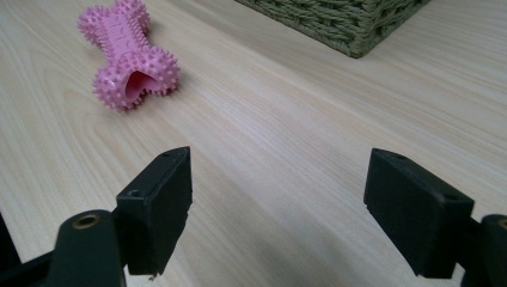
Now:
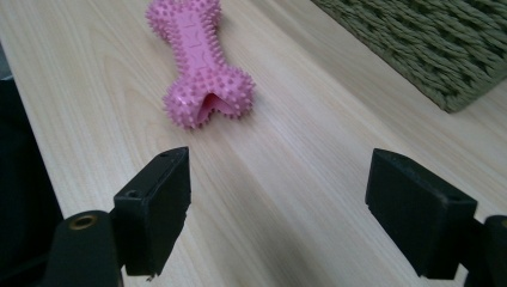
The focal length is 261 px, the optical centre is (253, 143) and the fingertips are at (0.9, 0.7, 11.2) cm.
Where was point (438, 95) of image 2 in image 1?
[342, 45]
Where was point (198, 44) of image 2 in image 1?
[123, 36]
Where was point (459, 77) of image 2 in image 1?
[350, 22]
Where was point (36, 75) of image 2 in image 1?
out of view
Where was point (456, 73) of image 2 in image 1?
[346, 20]
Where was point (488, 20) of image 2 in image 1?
out of view
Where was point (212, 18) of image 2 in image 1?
[138, 19]
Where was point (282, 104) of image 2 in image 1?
[209, 77]
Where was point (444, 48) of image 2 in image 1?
[331, 1]
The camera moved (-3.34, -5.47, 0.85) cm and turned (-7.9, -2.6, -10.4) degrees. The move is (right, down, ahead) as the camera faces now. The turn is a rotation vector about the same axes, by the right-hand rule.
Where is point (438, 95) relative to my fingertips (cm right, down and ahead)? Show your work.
Same point in image 1: (342, 45)
Lens distortion: small
Corrected for the turn = (342, 45) rotated by (7.9, 2.6, 10.4) degrees = (382, 20)
Shift in y = 20 − 95 = -75 px
Pixels from centre = 20 − 143 = -123 px
Depth = (focal length × move down − pixels from centre × move ahead) / shift = (261 × (-5.47) − (-123) × 0.85) / (-75) = (-1427.67 − (-104.55)) / (-75) = -1323.12 / (-75) = 17.6 cm
Right of the camera = (x − centre x) × depth / focal length = (438 − 253) × 17.6 / 261 = 12.5 cm
Down from the camera = (y − centre y) × depth / focal length = (95 − 143) × 17.6 / 261 = -3.2 cm
From the fingertips = (right, down, depth) − fingertips = (12.5, -3.2, 17.6) − (0.9, 0.7, 11.2) = (11.6, -3.9, 6.4) cm
Between the fingers? no
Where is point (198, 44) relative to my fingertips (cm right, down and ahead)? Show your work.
Same point in image 1: (123, 36)
Lens distortion: small
Corrected for the turn = (123, 36) rotated by (7.9, 2.6, 10.4) degrees = (154, -29)
Shift in y = -29 − 44 = -73 px
Pixels from centre = -29 − 143 = -172 px
Depth = (focal length × move down − pixels from centre × move ahead) / shift = (261 × (-5.47) − (-172) × 0.85) / (-73) = (-1427.67 − (-146.2)) / (-73) = -1281.47 / (-73) = 17.6 cm
Right of the camera = (x − centre x) × depth / focal length = (198 − 253) × 17.6 / 261 = -3.7 cm
Down from the camera = (y − centre y) × depth / focal length = (44 − 143) × 17.6 / 261 = -6.7 cm
From the fingertips = (right, down, depth) − fingertips = (-3.7, -6.7, 17.6) − (0.9, 0.7, 11.2) = (-4.6, -7.4, 6.4) cm
Between the fingers? no
